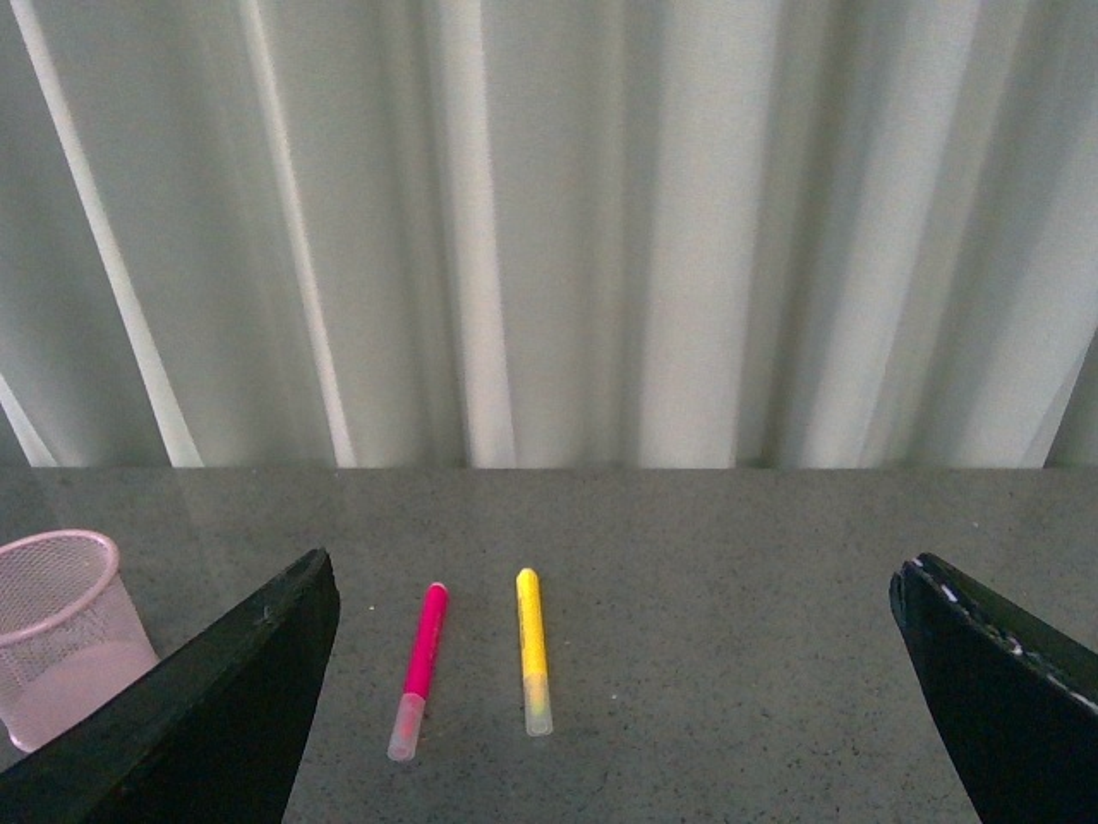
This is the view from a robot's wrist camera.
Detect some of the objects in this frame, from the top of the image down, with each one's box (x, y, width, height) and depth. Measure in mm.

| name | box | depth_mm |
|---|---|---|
| pink mesh cup | [0, 530, 158, 222] | 355 |
| yellow marker | [516, 568, 36, 168] | 424 |
| pink marker | [388, 582, 60, 180] | 392 |

